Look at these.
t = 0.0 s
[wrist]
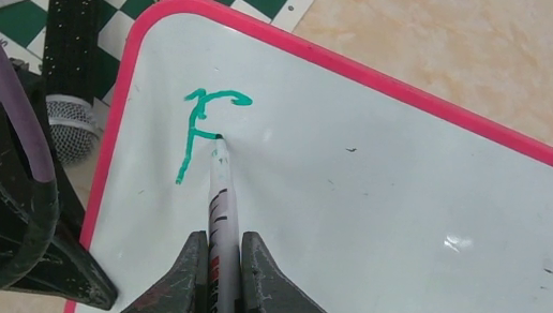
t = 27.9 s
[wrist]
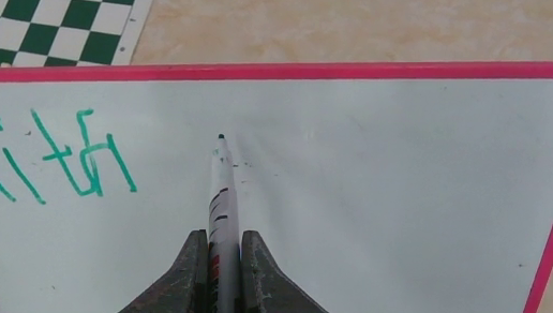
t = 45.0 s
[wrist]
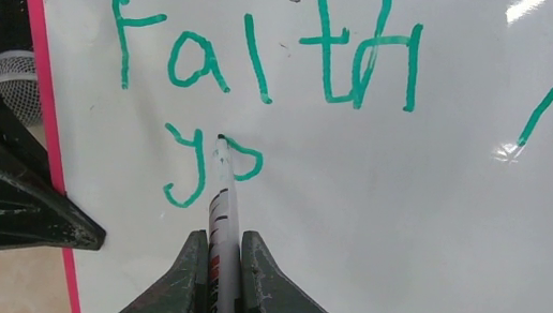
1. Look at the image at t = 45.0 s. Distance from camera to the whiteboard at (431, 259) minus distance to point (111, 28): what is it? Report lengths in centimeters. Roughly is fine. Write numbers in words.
five centimetres
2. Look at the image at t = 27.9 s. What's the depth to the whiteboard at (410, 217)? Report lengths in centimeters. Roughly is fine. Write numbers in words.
twenty-two centimetres
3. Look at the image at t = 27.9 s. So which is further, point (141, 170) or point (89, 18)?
point (89, 18)
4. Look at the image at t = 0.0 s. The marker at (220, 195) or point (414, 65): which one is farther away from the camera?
point (414, 65)
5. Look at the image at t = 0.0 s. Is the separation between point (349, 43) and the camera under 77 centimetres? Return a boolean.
true
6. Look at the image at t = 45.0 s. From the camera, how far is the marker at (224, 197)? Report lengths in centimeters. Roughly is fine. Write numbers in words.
sixteen centimetres
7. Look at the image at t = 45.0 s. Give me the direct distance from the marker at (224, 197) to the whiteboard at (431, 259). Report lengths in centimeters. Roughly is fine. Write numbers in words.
eleven centimetres
